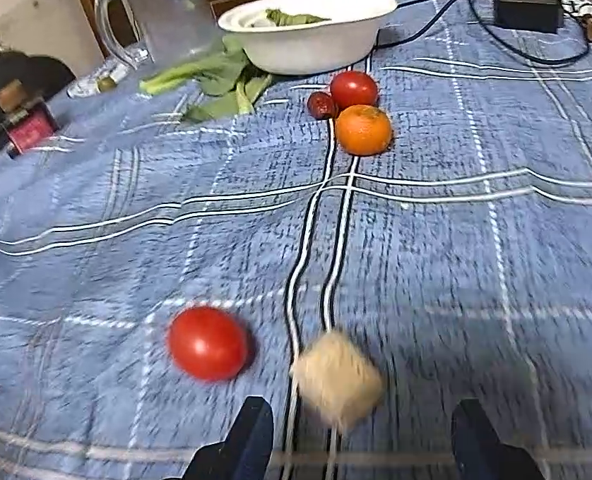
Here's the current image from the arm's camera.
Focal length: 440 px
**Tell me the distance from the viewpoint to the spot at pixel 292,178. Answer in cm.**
25.2cm

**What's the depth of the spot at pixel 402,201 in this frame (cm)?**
21.3cm

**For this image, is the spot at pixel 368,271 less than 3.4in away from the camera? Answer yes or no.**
No

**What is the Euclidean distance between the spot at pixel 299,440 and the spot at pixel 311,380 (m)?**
0.027m

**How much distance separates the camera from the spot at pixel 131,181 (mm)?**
297mm

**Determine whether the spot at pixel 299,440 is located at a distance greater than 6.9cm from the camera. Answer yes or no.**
Yes

